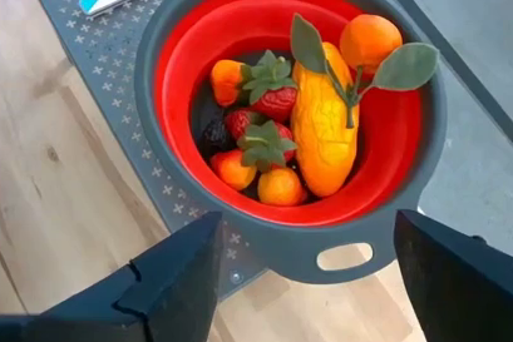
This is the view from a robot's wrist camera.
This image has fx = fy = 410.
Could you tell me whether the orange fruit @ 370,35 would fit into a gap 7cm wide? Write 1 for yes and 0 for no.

1

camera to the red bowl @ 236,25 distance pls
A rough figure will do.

around 0.30m

